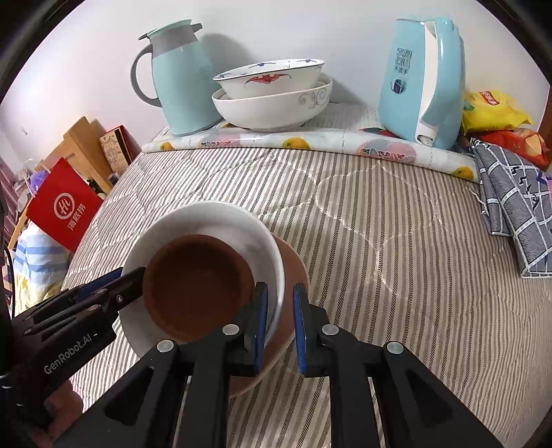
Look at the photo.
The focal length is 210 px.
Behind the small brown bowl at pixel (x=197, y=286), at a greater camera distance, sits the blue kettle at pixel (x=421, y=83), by 5.4 centimetres.
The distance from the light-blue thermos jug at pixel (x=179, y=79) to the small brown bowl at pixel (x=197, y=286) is 36.3 centimetres.
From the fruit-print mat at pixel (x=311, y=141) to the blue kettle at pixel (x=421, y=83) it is 18.0 centimetres.
